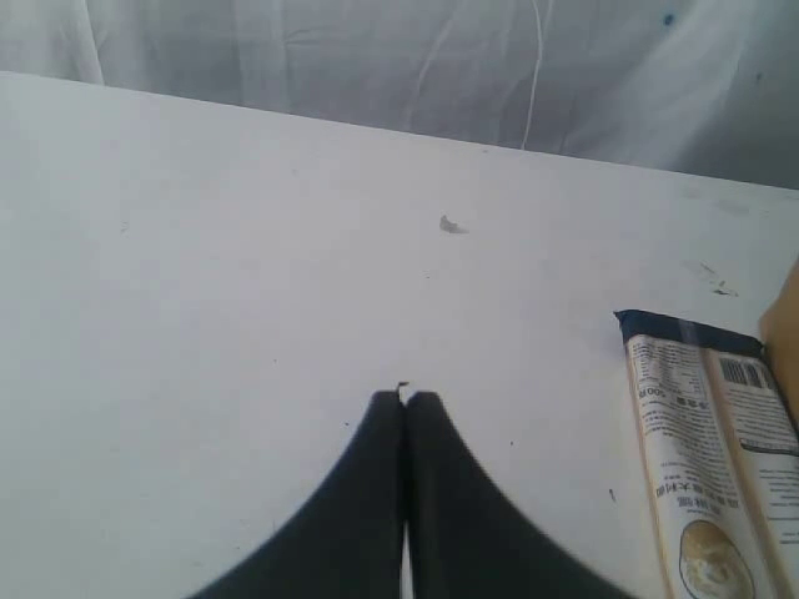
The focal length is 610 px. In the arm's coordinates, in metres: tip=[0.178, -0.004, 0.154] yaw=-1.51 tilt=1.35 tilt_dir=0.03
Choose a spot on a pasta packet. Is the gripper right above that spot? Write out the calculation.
Pasta packet: pixel (704, 461)
Spot straight below the gripper: below the image
Gap right in the image ≈ 0.173 m
Gap up in the image ≈ 0.125 m
Image right, in the arm's axes = (cos(yaw), sin(yaw)) = (cos(-1.51), sin(-1.51)) = (0.061, -0.998)
Image up, in the arm's axes = (-sin(yaw), cos(yaw)) = (0.998, 0.061)
Move = gap right × image right + gap up × image up = 0.173 × (0.061, -0.998) + 0.125 × (0.998, 0.061) = (0.135, -0.165) m
Goal = tip + move = (0.178, -0.004) + (0.135, -0.165) = (0.313, -0.169) m
Distance to move = √(0.135² + (-0.165)²) = 0.213 m
Lined up (within 0.02 m)? 0.213 ≥ 0.02, so no
